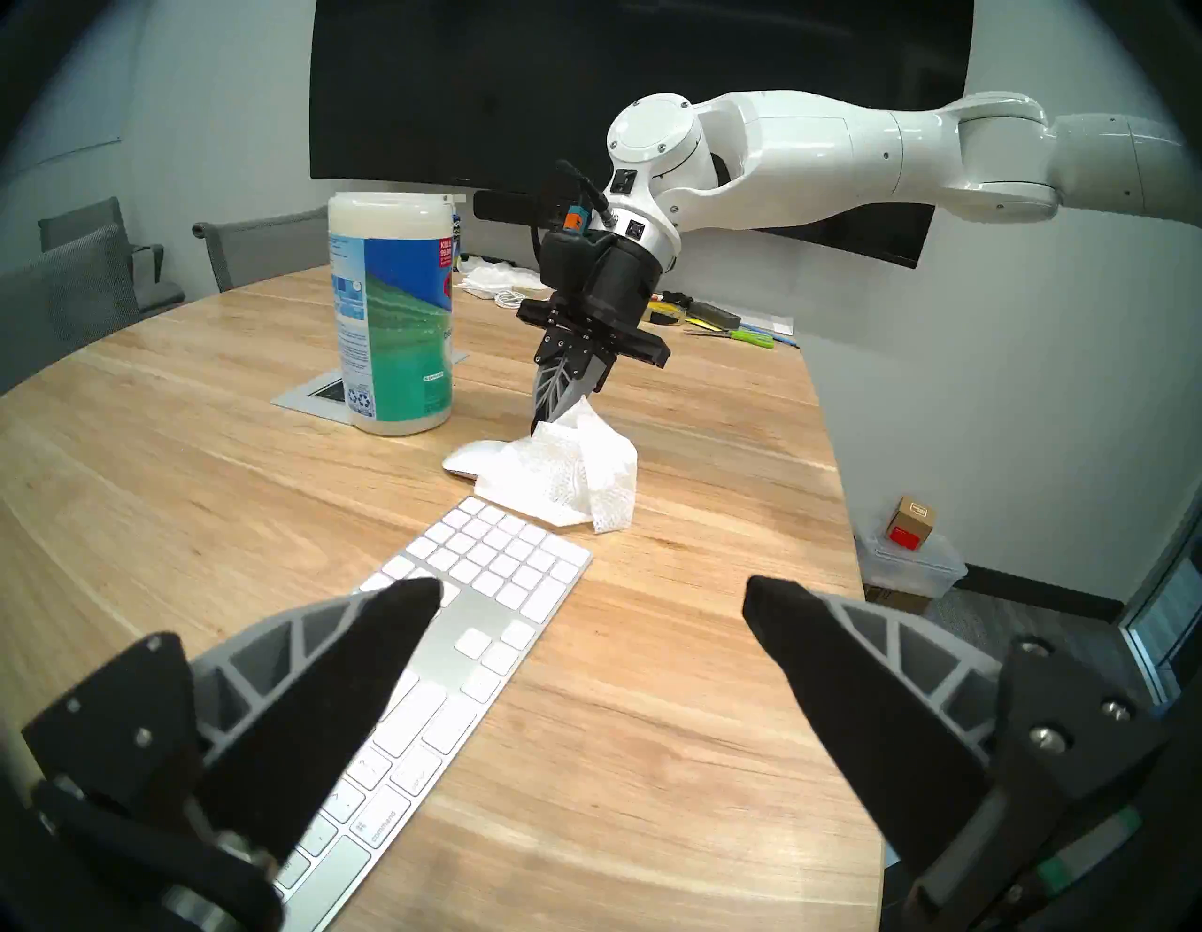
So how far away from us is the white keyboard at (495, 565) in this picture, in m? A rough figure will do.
0.31 meters
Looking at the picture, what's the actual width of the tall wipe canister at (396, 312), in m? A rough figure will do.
0.10 meters
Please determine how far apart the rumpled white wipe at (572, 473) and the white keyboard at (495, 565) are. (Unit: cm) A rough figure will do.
9 centimeters
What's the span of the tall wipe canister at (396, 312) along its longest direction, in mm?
216 millimeters
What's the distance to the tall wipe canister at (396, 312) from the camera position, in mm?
377 millimeters
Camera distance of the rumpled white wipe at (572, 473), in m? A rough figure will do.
0.36 meters
